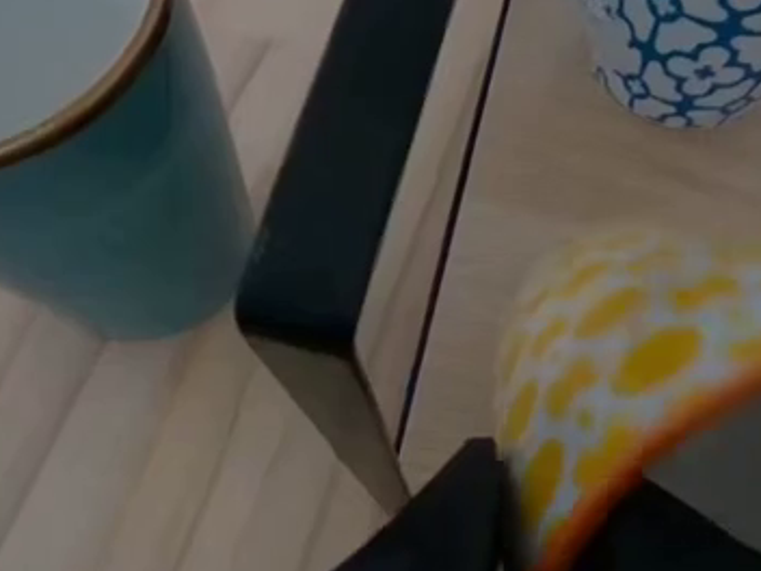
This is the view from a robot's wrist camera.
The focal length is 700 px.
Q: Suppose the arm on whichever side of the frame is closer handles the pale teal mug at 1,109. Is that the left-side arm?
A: Yes.
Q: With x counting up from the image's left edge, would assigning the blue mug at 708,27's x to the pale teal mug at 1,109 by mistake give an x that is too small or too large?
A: Too large.
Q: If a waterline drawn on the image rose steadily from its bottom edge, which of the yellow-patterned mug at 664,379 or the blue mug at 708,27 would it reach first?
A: The yellow-patterned mug.
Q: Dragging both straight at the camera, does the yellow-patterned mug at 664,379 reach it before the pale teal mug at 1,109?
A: Yes.
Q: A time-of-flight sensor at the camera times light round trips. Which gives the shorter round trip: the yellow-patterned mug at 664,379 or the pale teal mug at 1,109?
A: The yellow-patterned mug.
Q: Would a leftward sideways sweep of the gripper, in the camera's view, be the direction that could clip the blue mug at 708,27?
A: No.
